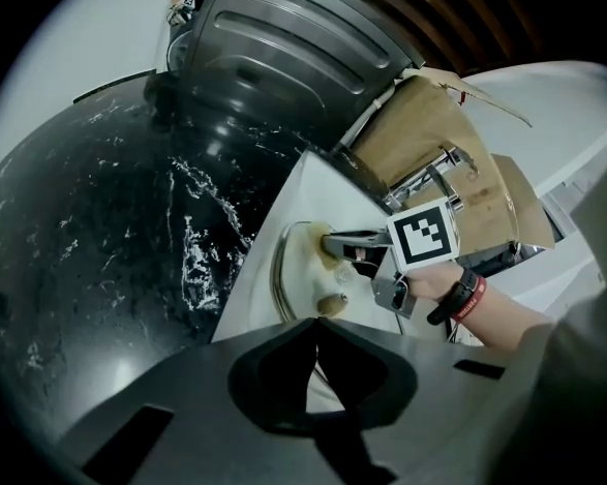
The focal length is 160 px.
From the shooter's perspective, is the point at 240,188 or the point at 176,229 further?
the point at 240,188

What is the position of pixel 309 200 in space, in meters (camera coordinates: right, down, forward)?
(0.012, -0.085, 0.305)

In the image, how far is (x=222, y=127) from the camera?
0.130 meters

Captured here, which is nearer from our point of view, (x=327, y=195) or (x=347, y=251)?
(x=347, y=251)

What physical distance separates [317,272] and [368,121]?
0.450 metres

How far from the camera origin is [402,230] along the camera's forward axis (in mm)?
149

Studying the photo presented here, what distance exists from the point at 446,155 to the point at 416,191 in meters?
0.096

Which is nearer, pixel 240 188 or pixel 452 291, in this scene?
pixel 240 188

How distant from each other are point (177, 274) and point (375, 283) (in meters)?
0.200

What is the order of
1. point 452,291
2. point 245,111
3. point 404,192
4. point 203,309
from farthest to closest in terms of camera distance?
1. point 404,192
2. point 245,111
3. point 452,291
4. point 203,309

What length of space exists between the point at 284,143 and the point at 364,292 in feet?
1.153

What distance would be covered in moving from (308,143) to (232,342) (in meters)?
0.248

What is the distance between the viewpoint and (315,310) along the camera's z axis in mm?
251

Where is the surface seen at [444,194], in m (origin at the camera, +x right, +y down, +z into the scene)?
(0.218, -0.075, 0.186)

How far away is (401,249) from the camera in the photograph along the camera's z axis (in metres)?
0.152

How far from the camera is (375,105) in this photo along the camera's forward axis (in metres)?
0.322

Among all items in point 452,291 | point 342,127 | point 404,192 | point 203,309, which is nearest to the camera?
point 203,309

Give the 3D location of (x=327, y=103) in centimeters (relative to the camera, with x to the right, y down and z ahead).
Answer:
(5.8, -36.9, 33.1)

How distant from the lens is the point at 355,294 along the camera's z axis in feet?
1.120

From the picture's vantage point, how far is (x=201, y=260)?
0.077 metres

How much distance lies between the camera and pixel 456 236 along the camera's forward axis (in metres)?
0.125

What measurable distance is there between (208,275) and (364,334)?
91 mm

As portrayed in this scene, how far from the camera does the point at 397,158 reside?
298mm
